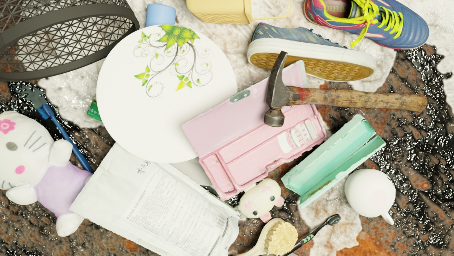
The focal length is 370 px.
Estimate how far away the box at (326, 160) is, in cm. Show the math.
Edge pixels: (295, 192), (372, 128)
Actual size across the view ≈ 17.9 cm
Size in pixels = √((372 - 295)² + (192 - 128)²) = 100 px
Depth = focal length × actual size / size in pixels = 370 × 17.9 / 100 = 66.2 cm
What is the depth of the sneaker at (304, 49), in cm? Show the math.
Edge pixels: (249, 42), (376, 66)
Actual size across the view ≈ 22.7 cm
Size in pixels = √((376 - 249)² + (66 - 42)²) = 129 px
Depth = focal length × actual size / size in pixels = 370 × 22.7 / 129 = 65.1 cm
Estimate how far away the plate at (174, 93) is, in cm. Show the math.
Edge pixels: (96, 91), (237, 91)
Actual size across the view ≈ 23.7 cm
Size in pixels = 237 - 96 = 141 px
Depth = focal length × actual size / size in pixels = 370 × 23.7 / 141 = 62.2 cm
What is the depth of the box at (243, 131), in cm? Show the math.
Edge pixels: (203, 170), (314, 105)
Actual size across the view ≈ 22.5 cm
Size in pixels = √((314 - 203)² + (170 - 105)²) = 129 px
Depth = focal length × actual size / size in pixels = 370 × 22.5 / 129 = 64.5 cm
